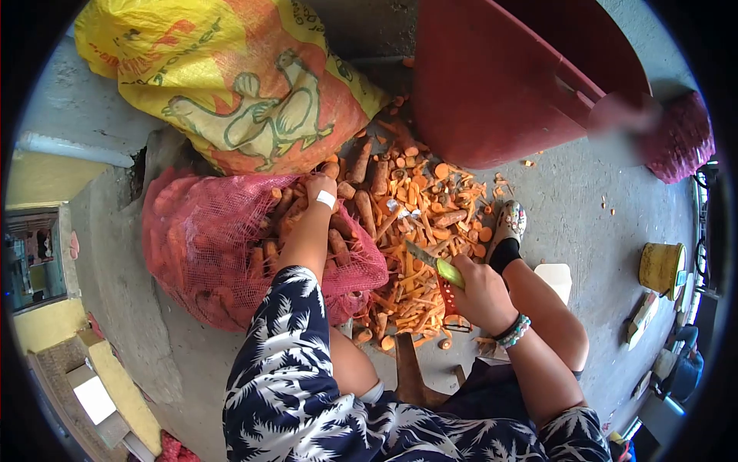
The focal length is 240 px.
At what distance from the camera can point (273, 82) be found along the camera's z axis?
370mm

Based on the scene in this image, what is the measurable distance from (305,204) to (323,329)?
1.179 feet

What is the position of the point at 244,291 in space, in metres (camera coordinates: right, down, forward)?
(-0.256, 0.118, 0.441)

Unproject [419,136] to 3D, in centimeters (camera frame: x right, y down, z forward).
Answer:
(15.7, -28.6, 63.8)

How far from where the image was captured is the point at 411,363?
55.1 cm

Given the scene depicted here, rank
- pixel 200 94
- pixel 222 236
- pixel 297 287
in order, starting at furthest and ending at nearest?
pixel 222 236
pixel 200 94
pixel 297 287

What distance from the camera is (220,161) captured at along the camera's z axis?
467 mm

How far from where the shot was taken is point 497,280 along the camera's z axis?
26.7 cm

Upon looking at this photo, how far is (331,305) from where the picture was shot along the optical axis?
0.545m

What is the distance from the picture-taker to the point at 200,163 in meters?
0.741

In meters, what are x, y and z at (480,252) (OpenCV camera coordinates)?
(0.338, 0.052, 0.639)

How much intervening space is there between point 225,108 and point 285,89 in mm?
133

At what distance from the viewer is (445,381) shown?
69.9 cm

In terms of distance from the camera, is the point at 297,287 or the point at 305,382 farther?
the point at 297,287

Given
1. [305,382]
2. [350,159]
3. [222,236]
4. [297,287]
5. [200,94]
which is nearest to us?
[305,382]

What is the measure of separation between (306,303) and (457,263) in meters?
0.198

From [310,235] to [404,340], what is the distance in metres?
0.475

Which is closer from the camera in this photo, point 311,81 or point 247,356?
point 247,356

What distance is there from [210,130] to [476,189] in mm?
694

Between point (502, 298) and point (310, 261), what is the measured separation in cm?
26.4

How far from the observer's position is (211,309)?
452mm

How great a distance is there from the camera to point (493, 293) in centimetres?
25.3

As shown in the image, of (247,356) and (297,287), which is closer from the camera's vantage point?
(247,356)
